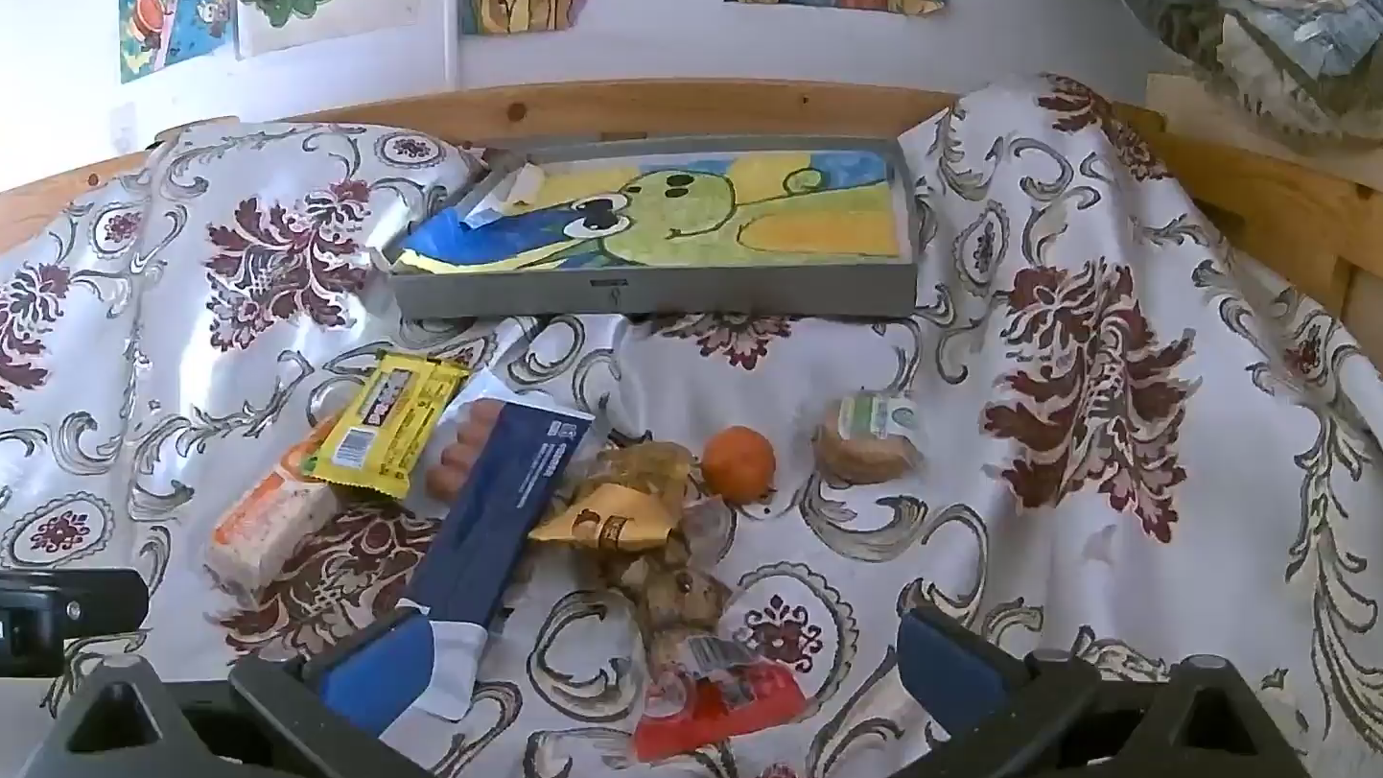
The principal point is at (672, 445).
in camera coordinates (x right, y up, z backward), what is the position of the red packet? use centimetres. (1.5, -8.4, -23.0)
